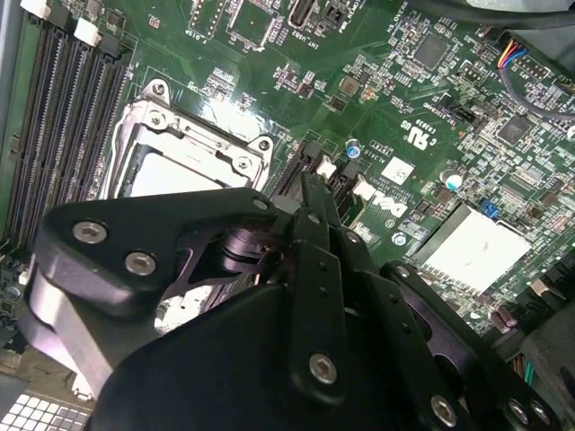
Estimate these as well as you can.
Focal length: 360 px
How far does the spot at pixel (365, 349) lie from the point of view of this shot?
approximately 3.2 in
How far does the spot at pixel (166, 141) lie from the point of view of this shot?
approximately 6.8 in
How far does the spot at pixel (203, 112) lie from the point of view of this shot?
approximately 6.7 in
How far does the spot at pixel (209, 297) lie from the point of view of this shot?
approximately 9.0 in
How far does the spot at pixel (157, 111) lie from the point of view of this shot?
approximately 6.6 in
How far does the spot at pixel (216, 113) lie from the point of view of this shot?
approximately 6.7 in
